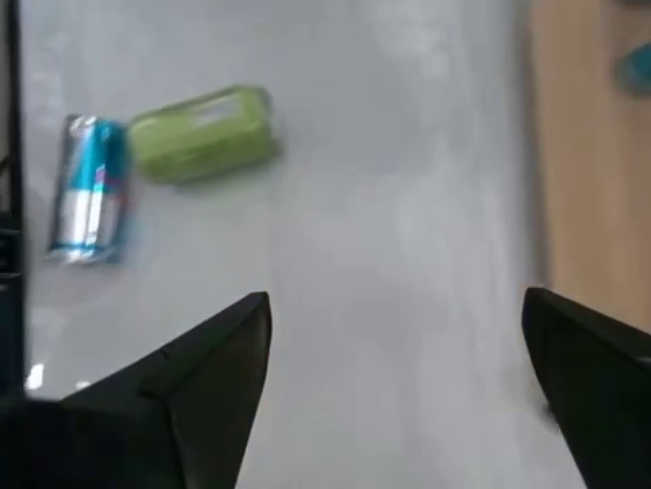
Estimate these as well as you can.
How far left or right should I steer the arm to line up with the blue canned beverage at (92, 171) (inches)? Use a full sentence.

Centering the tool tip on the blue canned beverage at (92, 171) calls for a sideways translation of 10 inches to the left.

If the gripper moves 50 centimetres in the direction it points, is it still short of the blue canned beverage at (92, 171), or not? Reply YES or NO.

NO

